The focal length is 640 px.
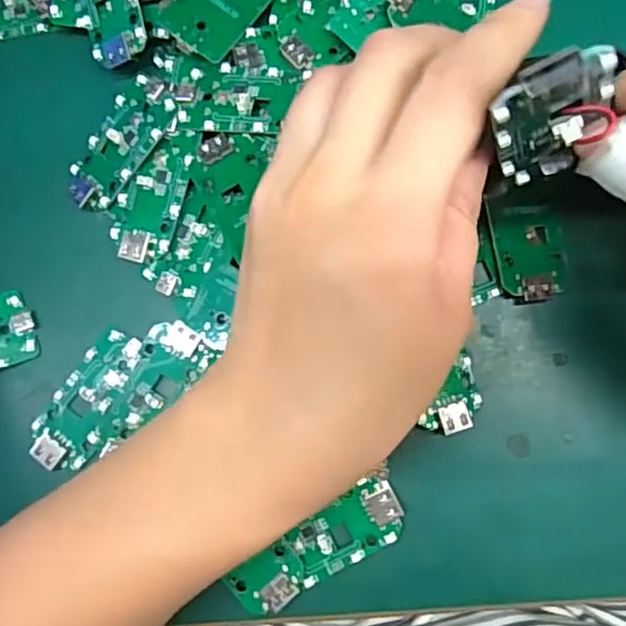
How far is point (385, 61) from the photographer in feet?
0.536

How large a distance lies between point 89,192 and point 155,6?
8.8cm

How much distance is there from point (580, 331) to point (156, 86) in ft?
0.679

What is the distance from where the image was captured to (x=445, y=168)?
151mm

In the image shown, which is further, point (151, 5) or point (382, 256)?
point (151, 5)

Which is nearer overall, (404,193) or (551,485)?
(404,193)

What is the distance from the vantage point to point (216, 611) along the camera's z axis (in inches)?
10.14

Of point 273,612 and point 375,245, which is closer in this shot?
point 375,245

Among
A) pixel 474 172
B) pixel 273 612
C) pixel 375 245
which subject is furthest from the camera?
pixel 273 612

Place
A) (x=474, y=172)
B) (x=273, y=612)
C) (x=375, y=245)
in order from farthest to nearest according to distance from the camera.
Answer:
(x=273, y=612) → (x=474, y=172) → (x=375, y=245)

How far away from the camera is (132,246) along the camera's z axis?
0.904 ft

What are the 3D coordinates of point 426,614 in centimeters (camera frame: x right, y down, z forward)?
(6.4, 17.1, 36.6)

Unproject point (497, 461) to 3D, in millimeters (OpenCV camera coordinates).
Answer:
(76, 61, 263)

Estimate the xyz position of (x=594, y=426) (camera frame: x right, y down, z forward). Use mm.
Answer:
(116, 46, 261)

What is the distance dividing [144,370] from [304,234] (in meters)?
0.143

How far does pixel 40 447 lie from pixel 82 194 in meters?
0.111

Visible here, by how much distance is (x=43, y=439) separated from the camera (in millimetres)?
276

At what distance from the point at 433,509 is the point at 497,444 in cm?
3.7

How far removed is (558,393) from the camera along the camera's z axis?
263mm

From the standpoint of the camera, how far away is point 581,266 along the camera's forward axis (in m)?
0.261

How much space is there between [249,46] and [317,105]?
0.400 ft

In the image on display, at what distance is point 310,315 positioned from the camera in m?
0.157

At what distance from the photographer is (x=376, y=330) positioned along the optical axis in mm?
151
